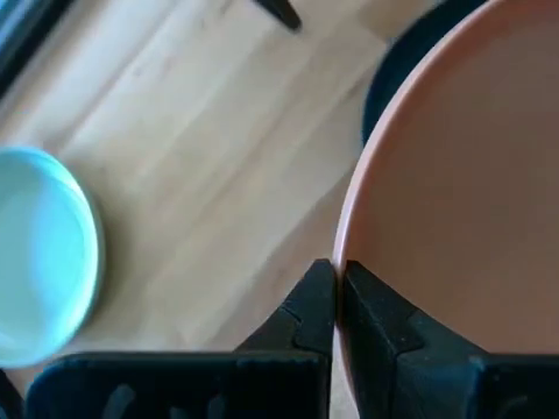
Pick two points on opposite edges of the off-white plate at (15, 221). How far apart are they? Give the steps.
Physical size ≈ 19.9 cm
Edges: (16, 148), (16, 366)
Apparent size = 366 - 148 = 218 px
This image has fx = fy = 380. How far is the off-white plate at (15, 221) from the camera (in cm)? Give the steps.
Depth = focal length · physical size / apparent size = 380 · 19.9 / 218 = 34.7 cm
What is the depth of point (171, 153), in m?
0.341
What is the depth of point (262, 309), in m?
0.314
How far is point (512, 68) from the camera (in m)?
0.115
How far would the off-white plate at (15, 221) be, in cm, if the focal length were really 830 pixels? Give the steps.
Depth = focal length · physical size / apparent size = 830 · 19.9 / 218 = 75.8 cm
